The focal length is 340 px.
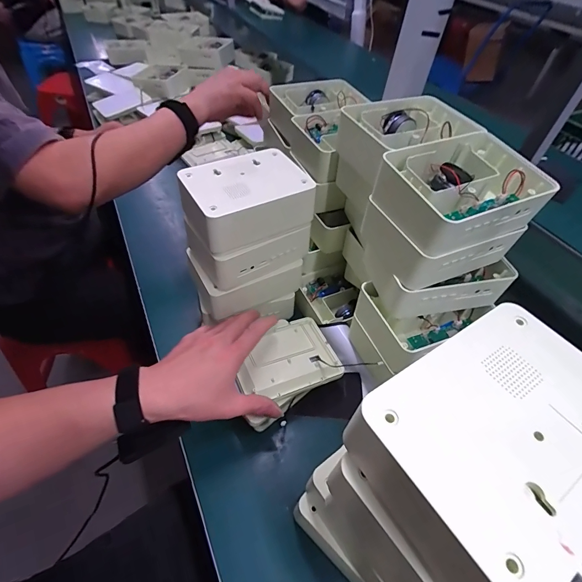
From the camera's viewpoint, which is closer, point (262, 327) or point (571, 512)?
point (571, 512)

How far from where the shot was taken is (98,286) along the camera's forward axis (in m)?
0.755

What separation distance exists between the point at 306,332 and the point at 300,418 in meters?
0.113

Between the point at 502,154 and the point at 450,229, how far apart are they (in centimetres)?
14.0

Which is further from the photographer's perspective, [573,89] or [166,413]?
[573,89]

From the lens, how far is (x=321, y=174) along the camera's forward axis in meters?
0.463

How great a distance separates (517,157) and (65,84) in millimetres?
2152

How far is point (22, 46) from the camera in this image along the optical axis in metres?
2.019

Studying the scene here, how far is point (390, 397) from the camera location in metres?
0.182

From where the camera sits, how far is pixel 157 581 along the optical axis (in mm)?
426

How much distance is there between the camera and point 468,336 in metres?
0.210

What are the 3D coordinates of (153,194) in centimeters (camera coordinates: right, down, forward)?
(-29.9, -20.9, 74.4)

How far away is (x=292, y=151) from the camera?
0.523m

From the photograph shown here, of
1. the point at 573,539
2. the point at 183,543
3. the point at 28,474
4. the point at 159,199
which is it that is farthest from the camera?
the point at 159,199

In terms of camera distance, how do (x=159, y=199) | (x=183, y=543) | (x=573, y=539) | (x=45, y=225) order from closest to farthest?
(x=573, y=539)
(x=183, y=543)
(x=45, y=225)
(x=159, y=199)

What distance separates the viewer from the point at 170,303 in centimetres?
65.6

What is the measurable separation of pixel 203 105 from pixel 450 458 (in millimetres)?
539

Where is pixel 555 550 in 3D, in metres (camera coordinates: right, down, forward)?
(0.109, 0.107, 0.142)

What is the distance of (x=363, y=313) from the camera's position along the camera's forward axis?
43.5 centimetres

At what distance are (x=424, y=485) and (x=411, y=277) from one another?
21.4 cm

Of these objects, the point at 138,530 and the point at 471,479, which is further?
the point at 138,530

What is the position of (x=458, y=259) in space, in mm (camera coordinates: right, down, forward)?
(164, -31, 337)

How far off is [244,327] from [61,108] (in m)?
1.940
